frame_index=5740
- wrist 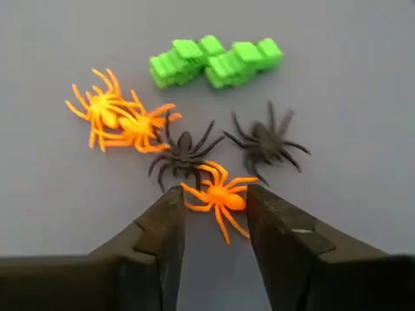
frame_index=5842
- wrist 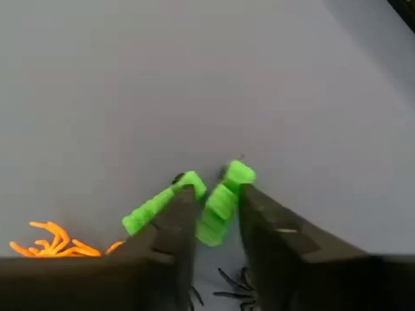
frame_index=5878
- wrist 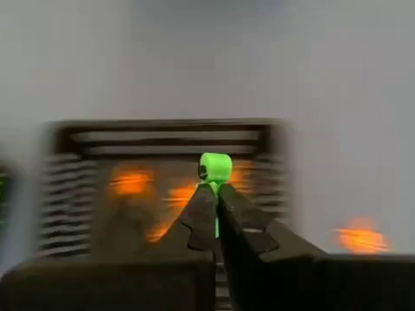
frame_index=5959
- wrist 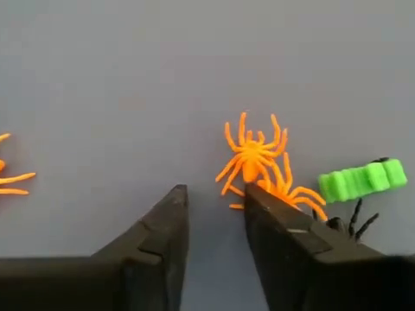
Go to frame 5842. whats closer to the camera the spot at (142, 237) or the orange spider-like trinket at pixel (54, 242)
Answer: spot at (142, 237)
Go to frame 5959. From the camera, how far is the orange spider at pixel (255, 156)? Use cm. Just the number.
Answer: 10.6
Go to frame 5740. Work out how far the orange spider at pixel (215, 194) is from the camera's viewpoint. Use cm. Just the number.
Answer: 11.2
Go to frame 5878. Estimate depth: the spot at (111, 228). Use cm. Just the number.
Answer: 21.2
